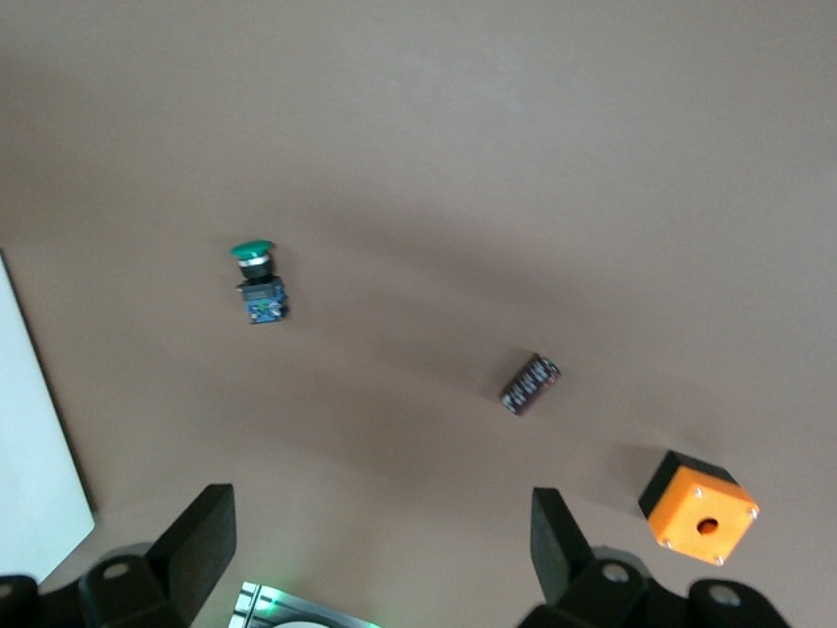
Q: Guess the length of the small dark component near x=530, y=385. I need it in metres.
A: about 0.065m
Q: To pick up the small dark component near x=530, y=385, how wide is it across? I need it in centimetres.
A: about 3.5cm
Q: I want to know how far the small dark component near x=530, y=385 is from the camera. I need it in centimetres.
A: about 51.0cm
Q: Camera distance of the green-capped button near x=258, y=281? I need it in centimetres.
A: about 49.9cm
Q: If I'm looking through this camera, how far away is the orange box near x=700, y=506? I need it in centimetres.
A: about 49.6cm
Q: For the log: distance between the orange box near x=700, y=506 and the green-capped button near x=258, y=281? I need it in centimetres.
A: about 49.0cm
